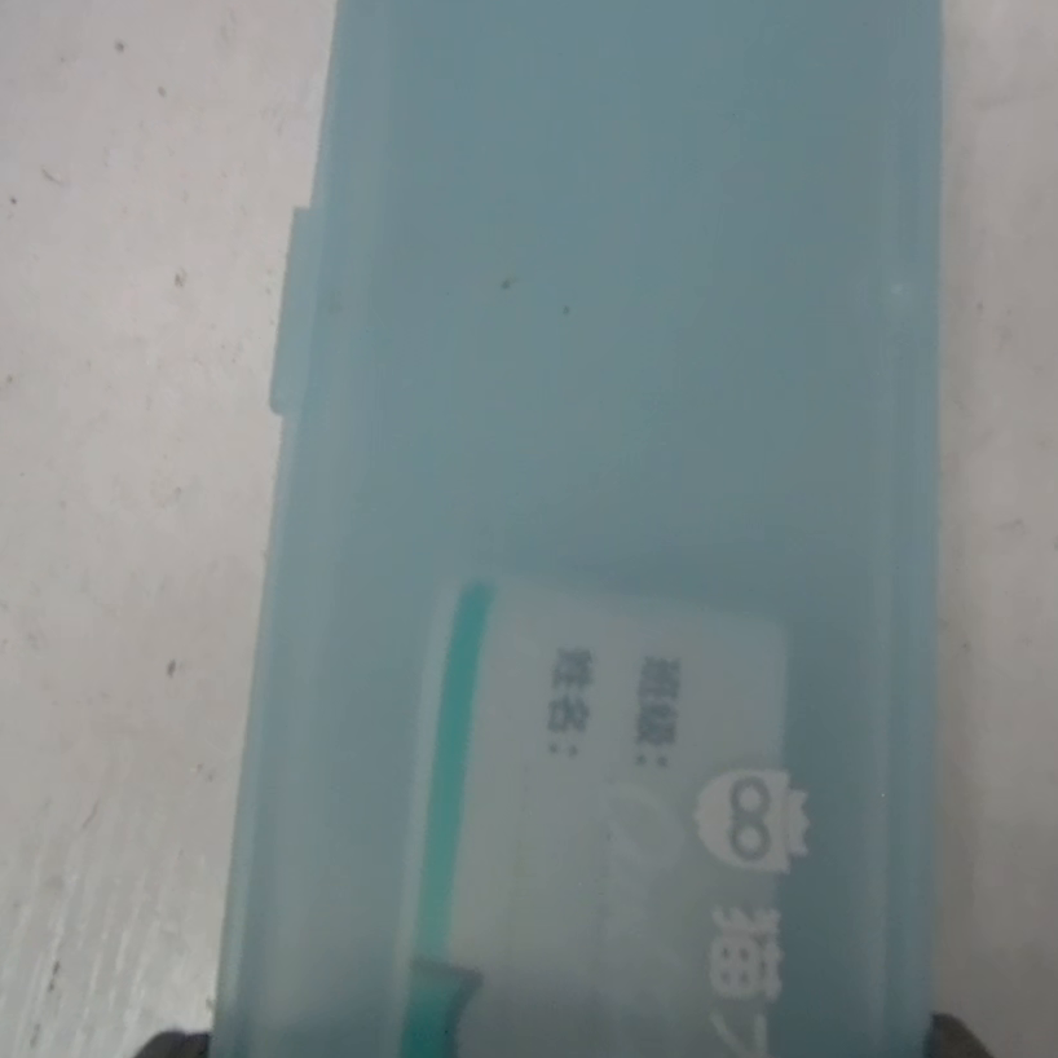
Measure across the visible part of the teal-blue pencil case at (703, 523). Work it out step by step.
Real span ≈ 8.4 cm
Edges: (273, 523), (938, 523)
Span in the image = 938 - 273 = 665 px
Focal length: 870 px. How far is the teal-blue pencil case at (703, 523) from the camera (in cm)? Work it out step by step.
Depth = focal length × real span / span in the image = 870 × 8.4 / 665 = 11.0 cm
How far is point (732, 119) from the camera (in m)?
0.115
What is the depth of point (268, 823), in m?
0.110
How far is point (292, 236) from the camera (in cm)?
12.7
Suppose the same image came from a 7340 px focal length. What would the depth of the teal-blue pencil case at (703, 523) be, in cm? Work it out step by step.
Depth = focal length × real span / span in the image = 7340 × 8.4 / 665 = 92.7 cm
